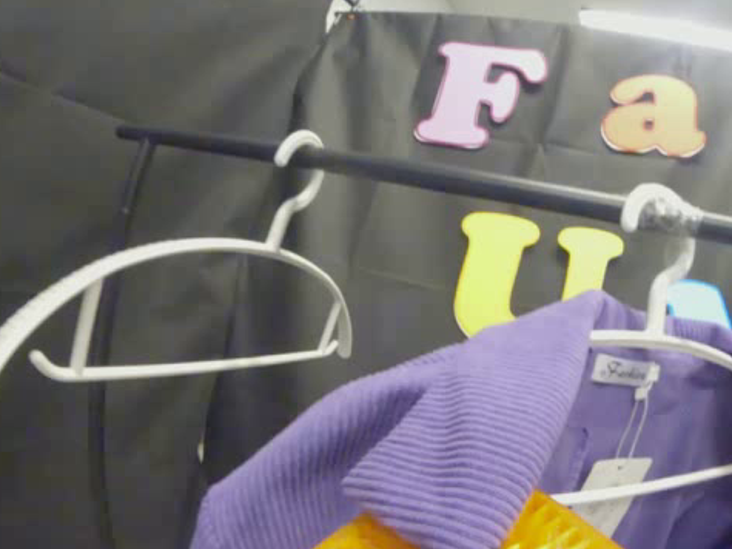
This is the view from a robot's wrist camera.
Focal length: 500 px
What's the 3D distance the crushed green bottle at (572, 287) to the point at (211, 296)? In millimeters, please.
I can't spot any crushed green bottle.
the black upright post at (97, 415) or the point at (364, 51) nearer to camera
The black upright post at (97, 415).
